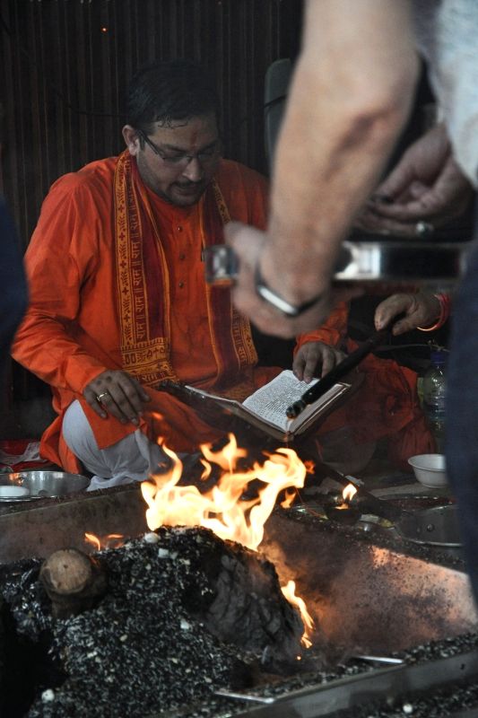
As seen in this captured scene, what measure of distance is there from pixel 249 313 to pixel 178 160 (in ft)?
10.8

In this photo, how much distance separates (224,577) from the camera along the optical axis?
243 cm

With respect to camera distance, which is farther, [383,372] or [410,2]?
[383,372]

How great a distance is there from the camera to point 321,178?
1110mm

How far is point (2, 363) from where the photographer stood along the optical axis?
163 cm

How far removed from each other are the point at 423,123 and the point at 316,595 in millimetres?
1682

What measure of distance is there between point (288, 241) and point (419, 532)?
6.19 feet

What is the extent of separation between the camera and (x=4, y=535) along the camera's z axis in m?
2.78

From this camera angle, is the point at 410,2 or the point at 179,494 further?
the point at 179,494

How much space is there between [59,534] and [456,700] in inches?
56.6

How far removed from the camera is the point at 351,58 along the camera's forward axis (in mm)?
1055

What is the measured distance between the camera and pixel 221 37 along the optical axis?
17.9ft

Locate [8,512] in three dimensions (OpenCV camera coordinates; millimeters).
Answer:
(-700, 465, 2795)

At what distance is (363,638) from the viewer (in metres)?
2.46

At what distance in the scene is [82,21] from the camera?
5.25m

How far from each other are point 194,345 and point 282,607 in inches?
93.4

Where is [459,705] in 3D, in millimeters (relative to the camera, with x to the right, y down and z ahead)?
(430, 676, 1793)

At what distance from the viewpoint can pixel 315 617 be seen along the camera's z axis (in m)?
2.60

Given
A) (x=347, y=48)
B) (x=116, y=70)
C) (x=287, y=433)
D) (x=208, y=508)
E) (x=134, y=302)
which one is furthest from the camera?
(x=116, y=70)

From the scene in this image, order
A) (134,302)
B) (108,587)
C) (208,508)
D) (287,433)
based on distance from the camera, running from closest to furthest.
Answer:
(108,587), (208,508), (287,433), (134,302)

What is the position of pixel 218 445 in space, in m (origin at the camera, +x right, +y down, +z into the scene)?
(-0.09, 0.40, 4.23)

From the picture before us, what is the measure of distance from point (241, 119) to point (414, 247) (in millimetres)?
4692

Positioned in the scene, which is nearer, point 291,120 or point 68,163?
point 291,120
